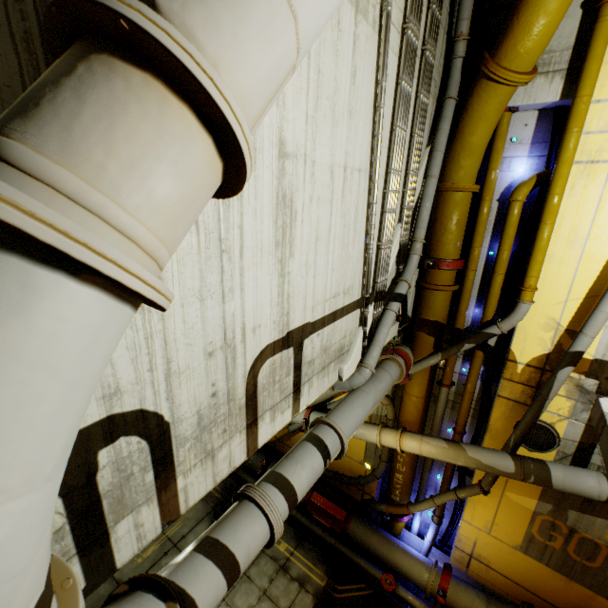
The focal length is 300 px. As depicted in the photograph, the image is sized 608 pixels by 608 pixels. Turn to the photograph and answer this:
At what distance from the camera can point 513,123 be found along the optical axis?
6172mm

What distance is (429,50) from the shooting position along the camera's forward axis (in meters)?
4.94

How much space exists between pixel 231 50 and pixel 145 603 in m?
2.95

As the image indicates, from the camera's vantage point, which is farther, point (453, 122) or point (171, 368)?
point (453, 122)

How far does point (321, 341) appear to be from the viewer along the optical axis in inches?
173

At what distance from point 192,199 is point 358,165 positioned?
3.78 meters

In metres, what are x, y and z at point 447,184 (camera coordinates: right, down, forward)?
(3.03, -2.51, 6.39)

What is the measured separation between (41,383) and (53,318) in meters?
0.15

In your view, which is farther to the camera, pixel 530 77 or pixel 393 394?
pixel 393 394

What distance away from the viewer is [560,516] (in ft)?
22.8

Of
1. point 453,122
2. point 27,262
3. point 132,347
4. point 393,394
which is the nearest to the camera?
point 27,262

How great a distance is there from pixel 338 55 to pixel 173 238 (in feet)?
11.6

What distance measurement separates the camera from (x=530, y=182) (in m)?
5.92

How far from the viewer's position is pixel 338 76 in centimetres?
337

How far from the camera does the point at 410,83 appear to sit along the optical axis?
466 cm

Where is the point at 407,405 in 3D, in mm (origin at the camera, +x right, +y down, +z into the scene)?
(2816, 2764, 8305)

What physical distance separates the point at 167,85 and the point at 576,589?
38.6 ft

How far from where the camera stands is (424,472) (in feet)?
28.9

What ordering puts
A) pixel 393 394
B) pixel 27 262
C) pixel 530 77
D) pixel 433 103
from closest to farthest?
pixel 27 262 → pixel 530 77 → pixel 433 103 → pixel 393 394

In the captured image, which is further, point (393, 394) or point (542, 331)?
point (393, 394)

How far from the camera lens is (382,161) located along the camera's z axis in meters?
4.73

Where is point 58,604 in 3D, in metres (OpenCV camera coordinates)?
(-0.90, 1.10, 1.12)

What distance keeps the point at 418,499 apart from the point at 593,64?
10.6m
